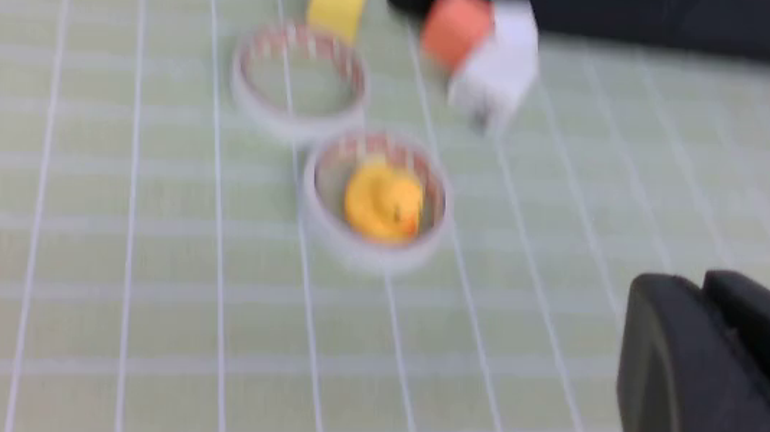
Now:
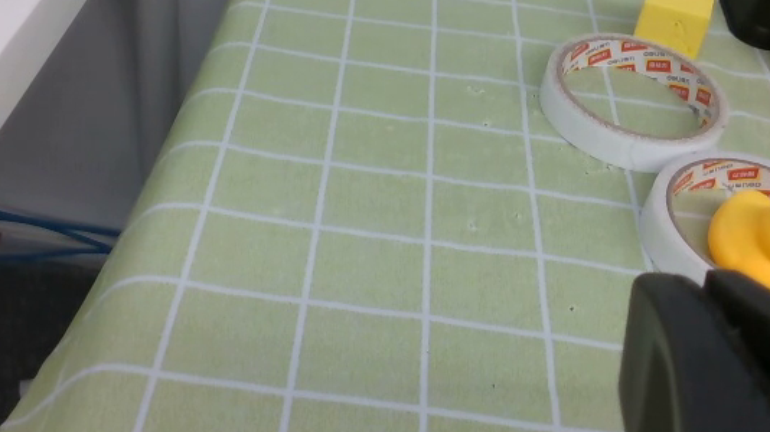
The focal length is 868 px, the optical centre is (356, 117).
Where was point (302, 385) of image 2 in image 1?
[28, 360]
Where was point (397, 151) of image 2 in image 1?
[106, 146]
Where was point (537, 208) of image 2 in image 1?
[220, 185]
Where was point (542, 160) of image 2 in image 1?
[228, 142]
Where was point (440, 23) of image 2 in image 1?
[146, 12]
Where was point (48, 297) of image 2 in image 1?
out of view
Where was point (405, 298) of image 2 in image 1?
[112, 277]
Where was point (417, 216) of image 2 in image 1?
[123, 205]
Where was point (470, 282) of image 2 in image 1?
[164, 257]
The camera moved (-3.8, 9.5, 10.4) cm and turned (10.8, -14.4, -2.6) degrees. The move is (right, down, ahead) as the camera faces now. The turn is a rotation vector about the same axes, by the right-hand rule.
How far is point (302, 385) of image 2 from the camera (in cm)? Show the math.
Match in image 1: (28, 360)
Lens distortion: small
With the camera's turn undone = (28, 360) rotated by (-10.8, 14.4, 2.6) degrees = (232, 516)
Shift in y = 516 - 385 = 131 px
Pixels from centre = 516 - 117 = 399 px
Depth = (focal length · move down - pixels from centre · move ahead) / shift = (868 · 9.5 - 399 · 10.4) / 131 = (8246 - 4149.6) / 131 = 4096.4 / 131 = 31.3 cm
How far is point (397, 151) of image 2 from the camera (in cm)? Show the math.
Match in image 1: (106, 146)
Lens distortion: small
With the camera's turn undone = (106, 146) rotated by (-10.8, 14.4, 2.6) degrees = (324, 303)
Shift in y = 303 - 151 = 152 px
Pixels from centre = 303 - 117 = 186 px
Depth = (focal length · move down - pixels from centre · move ahead) / shift = (868 · 9.5 - 186 · 10.4) / 152 = (8246 - 1934.4) / 152 = 6311.6 / 152 = 41.5 cm
